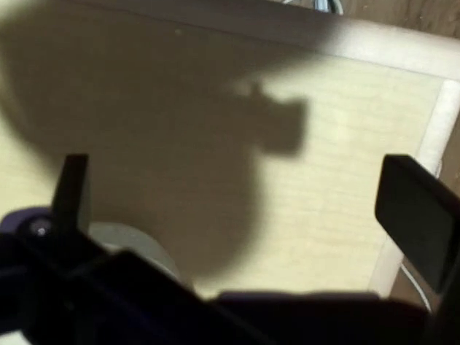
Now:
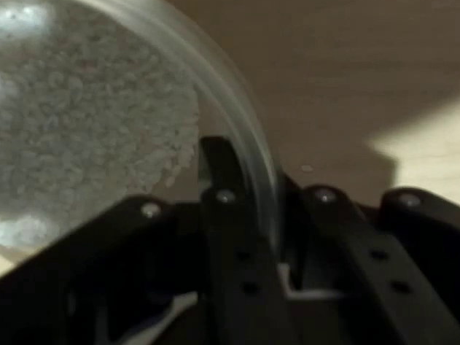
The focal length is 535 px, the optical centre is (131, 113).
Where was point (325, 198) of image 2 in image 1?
on the gripper
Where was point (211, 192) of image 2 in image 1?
on the gripper
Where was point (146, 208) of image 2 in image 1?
on the gripper
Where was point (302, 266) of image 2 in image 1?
on the gripper
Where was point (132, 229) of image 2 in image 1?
on the gripper
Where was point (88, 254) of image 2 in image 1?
on the gripper
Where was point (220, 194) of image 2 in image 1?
on the gripper
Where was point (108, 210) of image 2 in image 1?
on the gripper
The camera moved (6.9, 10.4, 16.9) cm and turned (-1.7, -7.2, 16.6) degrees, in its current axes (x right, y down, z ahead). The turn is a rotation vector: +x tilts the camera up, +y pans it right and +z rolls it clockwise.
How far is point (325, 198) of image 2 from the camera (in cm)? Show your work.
Match in image 1: it moves with the camera, so can't triangulate
Depth: about 12.8 cm
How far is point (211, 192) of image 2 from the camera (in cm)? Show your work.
Match in image 1: it moves with the camera, so can't triangulate
Depth: about 13.2 cm
